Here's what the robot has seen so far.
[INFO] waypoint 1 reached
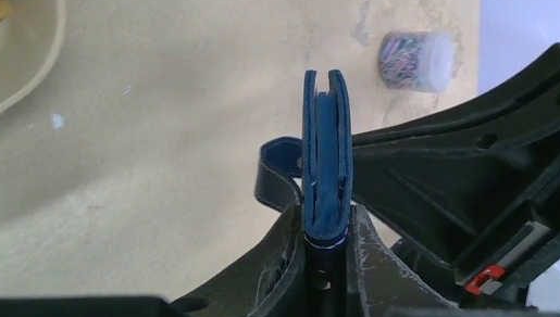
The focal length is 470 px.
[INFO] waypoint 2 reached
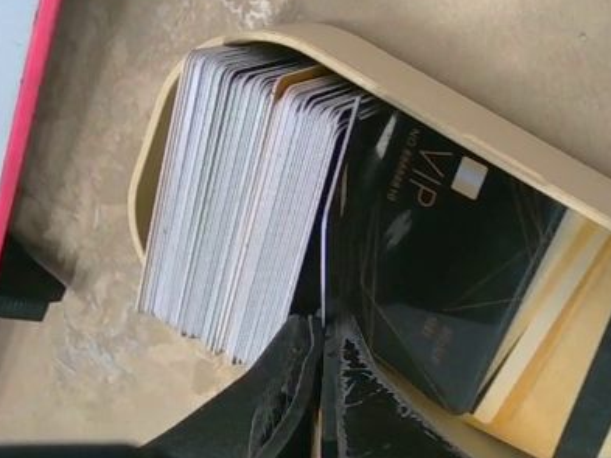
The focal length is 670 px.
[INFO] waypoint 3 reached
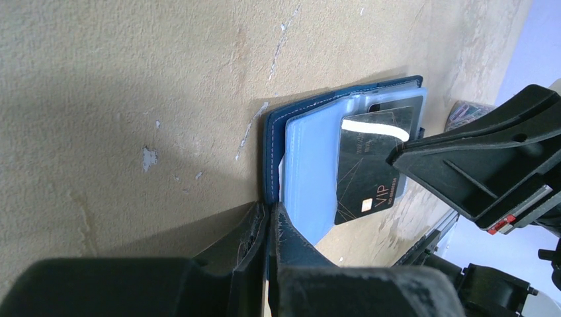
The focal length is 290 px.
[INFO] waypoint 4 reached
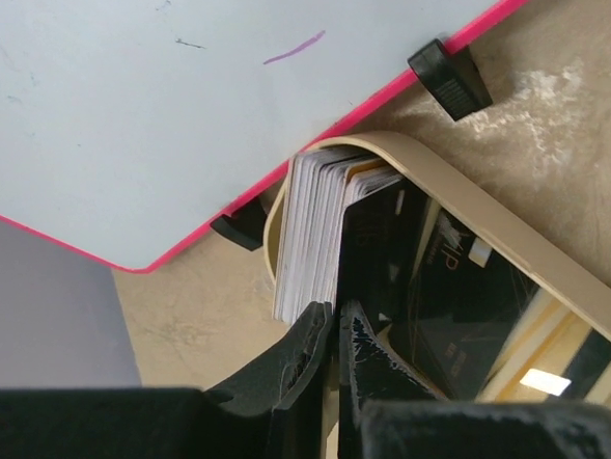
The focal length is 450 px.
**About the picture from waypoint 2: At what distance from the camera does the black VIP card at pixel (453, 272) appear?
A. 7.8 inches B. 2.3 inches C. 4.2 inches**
A

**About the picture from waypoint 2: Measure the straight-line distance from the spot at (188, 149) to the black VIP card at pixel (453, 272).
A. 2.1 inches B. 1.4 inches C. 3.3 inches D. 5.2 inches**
C

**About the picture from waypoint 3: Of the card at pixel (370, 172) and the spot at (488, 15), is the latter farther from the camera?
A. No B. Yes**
B

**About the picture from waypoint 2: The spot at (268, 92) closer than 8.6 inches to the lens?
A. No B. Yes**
B

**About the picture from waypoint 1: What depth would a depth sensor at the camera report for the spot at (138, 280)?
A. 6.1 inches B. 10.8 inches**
B

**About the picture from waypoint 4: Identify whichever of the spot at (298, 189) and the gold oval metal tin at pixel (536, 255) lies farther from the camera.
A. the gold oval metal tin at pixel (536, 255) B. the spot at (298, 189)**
B

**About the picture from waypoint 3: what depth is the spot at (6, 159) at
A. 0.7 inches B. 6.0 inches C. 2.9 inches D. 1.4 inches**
C

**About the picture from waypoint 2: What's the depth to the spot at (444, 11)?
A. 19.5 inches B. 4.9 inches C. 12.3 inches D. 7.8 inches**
D

